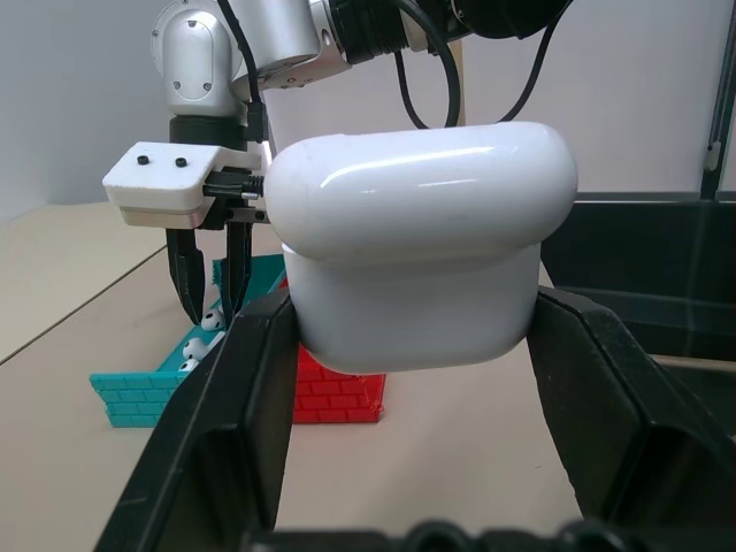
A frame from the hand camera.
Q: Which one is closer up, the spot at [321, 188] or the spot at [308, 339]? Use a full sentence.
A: Of the spot at [321, 188] and the spot at [308, 339], the camera is closer to the spot at [321, 188].
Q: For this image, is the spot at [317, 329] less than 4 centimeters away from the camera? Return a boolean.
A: False
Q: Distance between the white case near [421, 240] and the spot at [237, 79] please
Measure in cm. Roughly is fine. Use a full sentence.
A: The 3D distance between the white case near [421, 240] and the spot at [237, 79] comes to 22 centimeters.
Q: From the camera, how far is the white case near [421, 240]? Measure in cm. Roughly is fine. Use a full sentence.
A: The estimated depth of the white case near [421, 240] from the camera is 7 centimeters.
